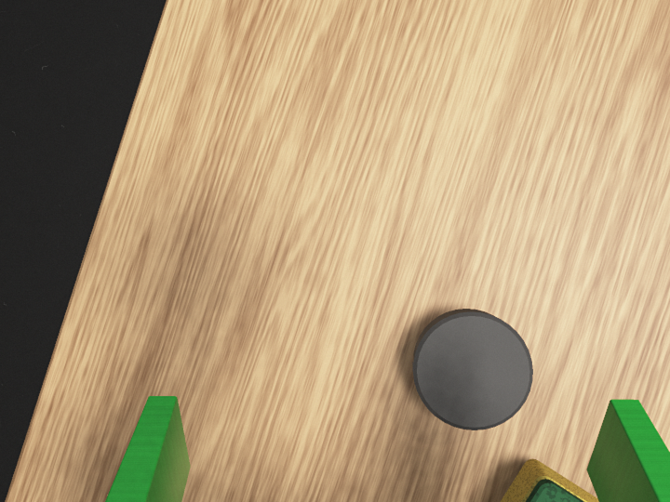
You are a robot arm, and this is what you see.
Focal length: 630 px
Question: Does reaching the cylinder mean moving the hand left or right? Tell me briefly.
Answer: Easy: right.

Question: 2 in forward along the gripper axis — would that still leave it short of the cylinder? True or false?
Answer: true

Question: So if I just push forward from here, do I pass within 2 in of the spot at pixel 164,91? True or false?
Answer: false

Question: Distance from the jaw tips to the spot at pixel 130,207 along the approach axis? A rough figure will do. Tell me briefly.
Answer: Approx. 5 in.

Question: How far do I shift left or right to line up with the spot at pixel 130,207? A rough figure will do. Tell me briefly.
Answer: Something like 4 in left.

